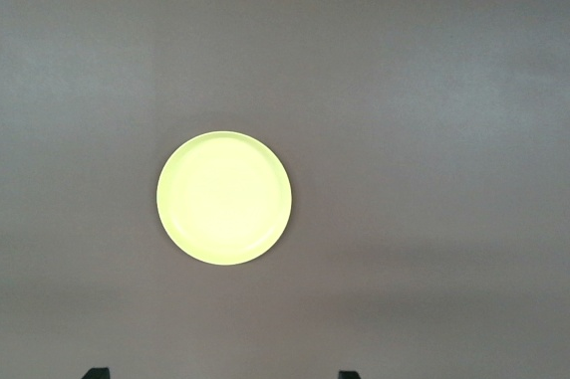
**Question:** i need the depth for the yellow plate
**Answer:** around 544 millimetres

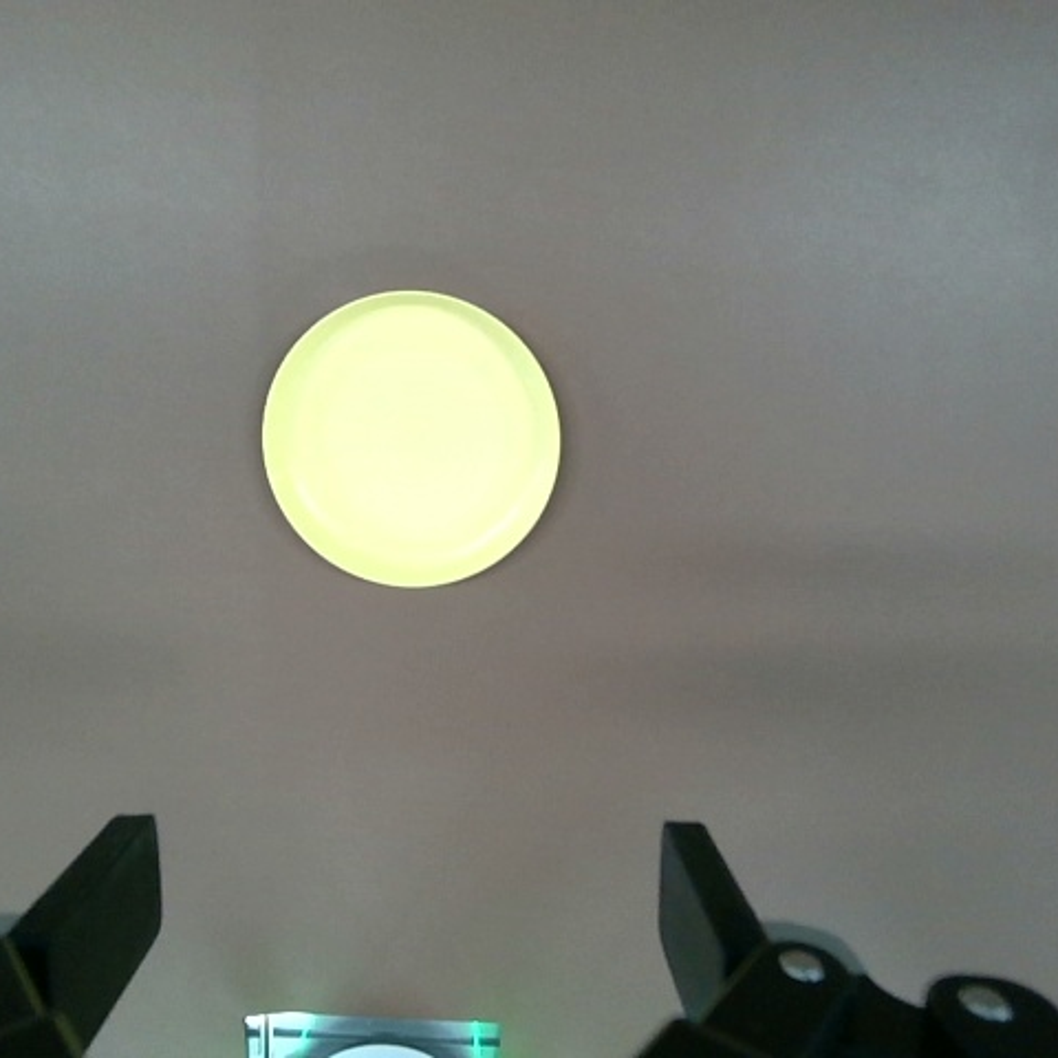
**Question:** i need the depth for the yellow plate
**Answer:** around 545 millimetres

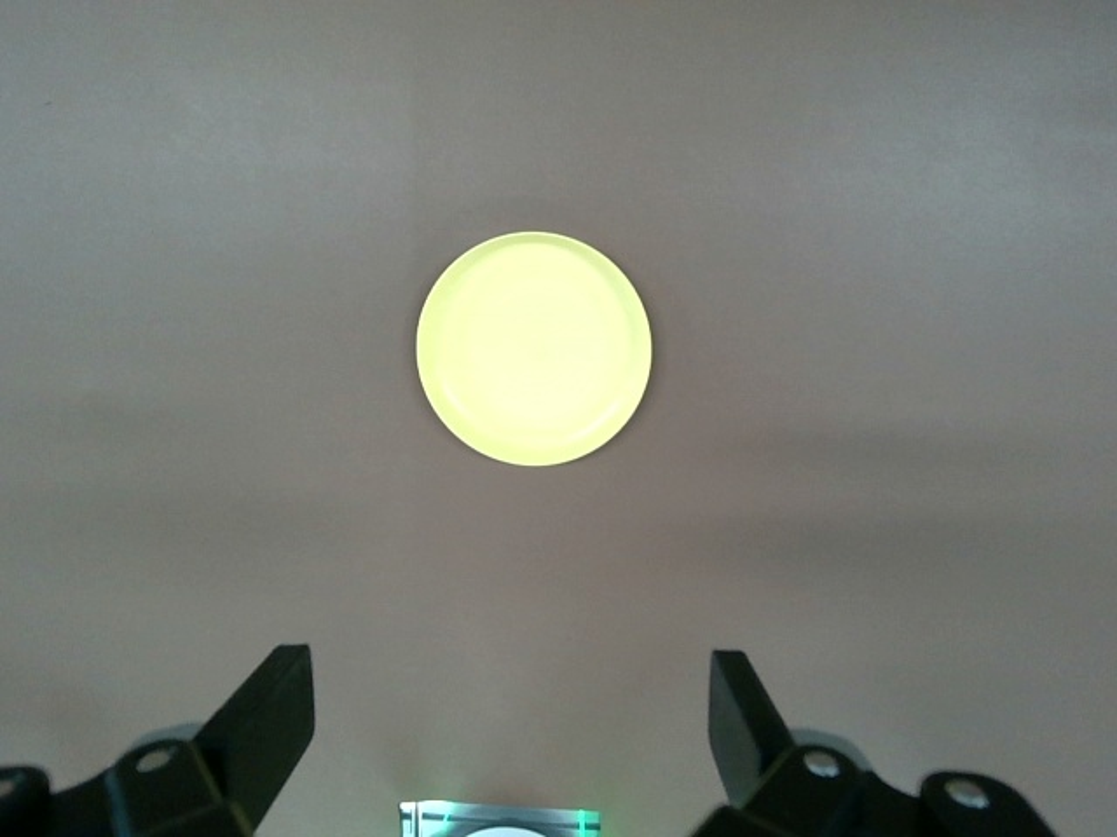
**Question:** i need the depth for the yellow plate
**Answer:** around 546 millimetres

